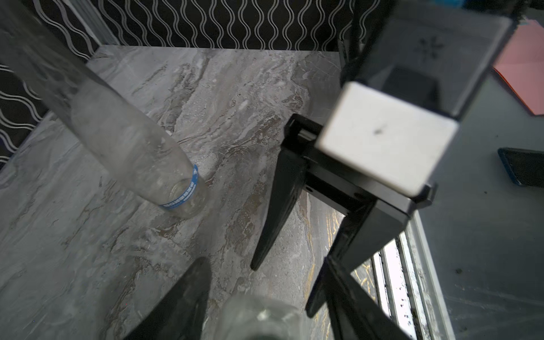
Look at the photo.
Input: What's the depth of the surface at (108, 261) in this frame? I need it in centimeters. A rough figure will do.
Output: Roughly 30 cm.
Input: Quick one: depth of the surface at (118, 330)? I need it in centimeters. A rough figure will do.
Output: It's 26 cm away.
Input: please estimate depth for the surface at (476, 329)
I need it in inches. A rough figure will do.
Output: Estimated at 10 in.
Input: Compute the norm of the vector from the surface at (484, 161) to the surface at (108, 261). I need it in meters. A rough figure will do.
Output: Roughly 0.69 m.
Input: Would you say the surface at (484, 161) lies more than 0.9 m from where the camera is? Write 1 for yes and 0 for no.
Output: 0
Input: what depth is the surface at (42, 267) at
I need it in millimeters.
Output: Maybe 301 mm.
